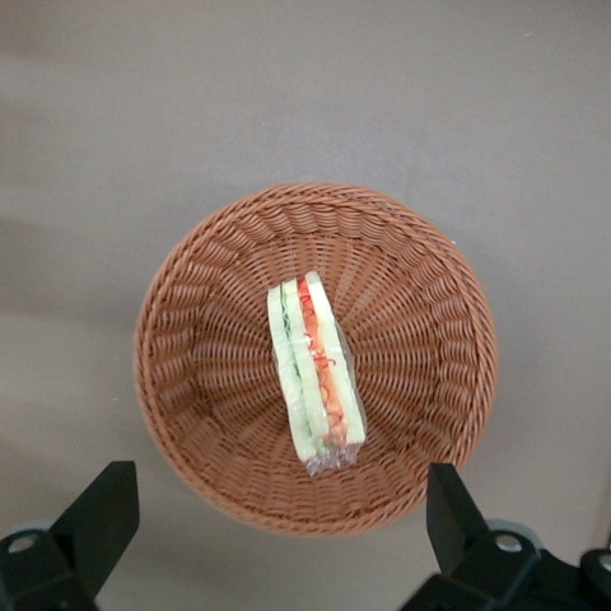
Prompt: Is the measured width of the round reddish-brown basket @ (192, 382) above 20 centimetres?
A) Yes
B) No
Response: A

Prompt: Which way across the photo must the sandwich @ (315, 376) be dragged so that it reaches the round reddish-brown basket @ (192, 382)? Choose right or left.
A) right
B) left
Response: B

